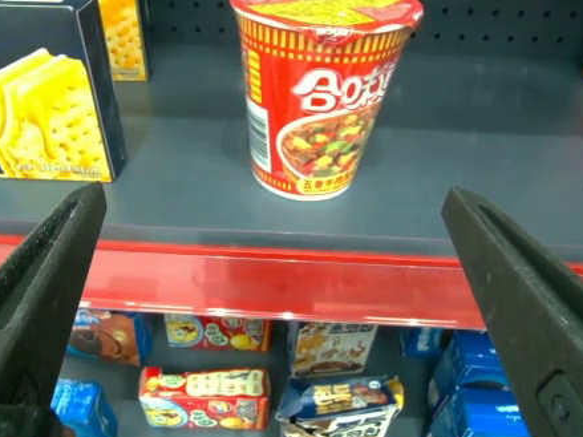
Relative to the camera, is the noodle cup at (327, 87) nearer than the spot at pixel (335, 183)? yep
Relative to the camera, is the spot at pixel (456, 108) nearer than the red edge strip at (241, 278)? nope
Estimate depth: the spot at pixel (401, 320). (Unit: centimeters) about 24.4 centimeters
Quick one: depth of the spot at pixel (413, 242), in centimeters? about 23.4 centimeters
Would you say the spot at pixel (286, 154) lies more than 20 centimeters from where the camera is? yep
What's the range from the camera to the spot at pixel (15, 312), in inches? about 3.0 inches
